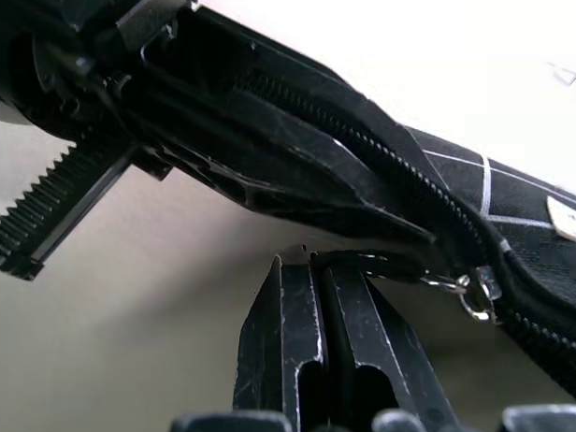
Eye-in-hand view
camera depth of the spot at pixel (219, 136) - 7.8 cm.
depth of the spot at pixel (306, 301) - 6.8 cm.
the spot at pixel (133, 36) range from camera - 7.3 cm.
the spot at pixel (438, 239) depth value - 7.0 cm.
